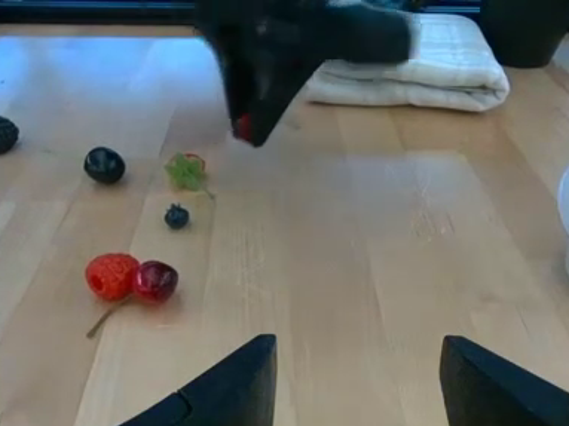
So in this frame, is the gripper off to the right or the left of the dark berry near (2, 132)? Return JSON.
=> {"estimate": "right"}
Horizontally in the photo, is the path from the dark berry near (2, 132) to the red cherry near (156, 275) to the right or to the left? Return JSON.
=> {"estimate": "right"}
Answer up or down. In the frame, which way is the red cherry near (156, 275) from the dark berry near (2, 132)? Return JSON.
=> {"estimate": "down"}
